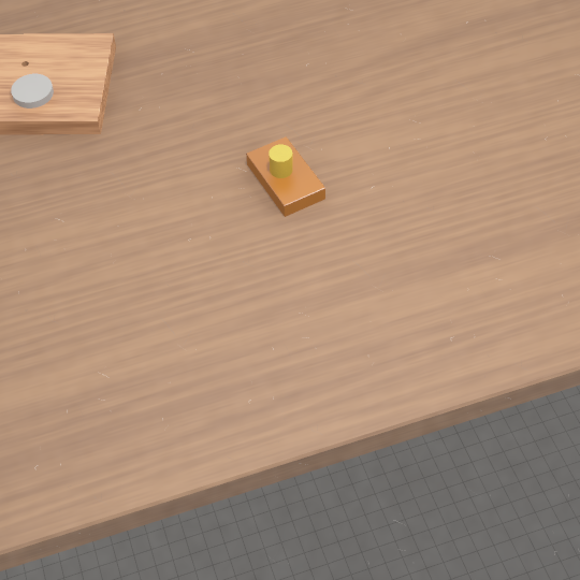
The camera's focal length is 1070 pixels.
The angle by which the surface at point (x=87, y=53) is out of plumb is 90°.
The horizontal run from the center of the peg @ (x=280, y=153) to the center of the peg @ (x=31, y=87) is 25.0cm.
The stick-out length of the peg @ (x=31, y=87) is 0.7cm.
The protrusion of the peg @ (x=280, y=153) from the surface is 2.1cm.
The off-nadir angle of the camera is 36°.
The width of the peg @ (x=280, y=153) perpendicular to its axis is 2.0cm.
